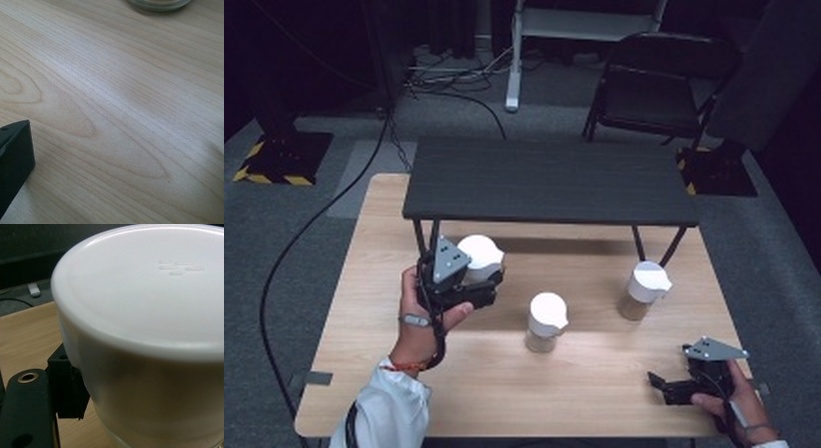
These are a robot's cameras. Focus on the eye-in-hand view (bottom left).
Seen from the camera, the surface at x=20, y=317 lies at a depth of 407 mm.
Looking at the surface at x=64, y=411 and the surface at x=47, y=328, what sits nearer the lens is the surface at x=64, y=411.
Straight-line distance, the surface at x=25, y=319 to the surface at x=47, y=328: 50 mm.
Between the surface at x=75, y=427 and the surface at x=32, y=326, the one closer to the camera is the surface at x=75, y=427.
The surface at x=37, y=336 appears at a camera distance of 369 mm.
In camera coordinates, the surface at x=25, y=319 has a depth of 402 mm.
